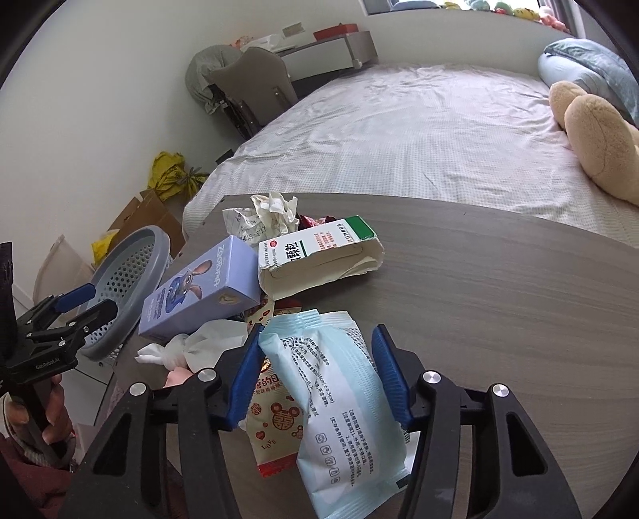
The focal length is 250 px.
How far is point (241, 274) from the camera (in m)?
0.15
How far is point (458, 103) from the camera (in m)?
0.52
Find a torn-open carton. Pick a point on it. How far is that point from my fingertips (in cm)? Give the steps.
Where the fingertips would meet: pixel (321, 335), depth ≈ 12.9 cm
Torn-open carton: pixel (296, 262), depth ≈ 15.2 cm
Forward = object depth - fingertip depth = 15.2 - 12.9 = 2.3 cm
Right of the fingertips ≈ -1.6 cm
Down from the fingertips ≈ -4.0 cm
Straight-line distance = √(forward² + right² + down²) = √(2.3² + (-1.6)² + (-4.0)²) = 4.9 cm
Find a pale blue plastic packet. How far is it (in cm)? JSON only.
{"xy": [351, 454], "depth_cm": 7.1}
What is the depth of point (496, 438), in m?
0.04
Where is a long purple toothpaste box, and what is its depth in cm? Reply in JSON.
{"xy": [218, 285], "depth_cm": 14.3}
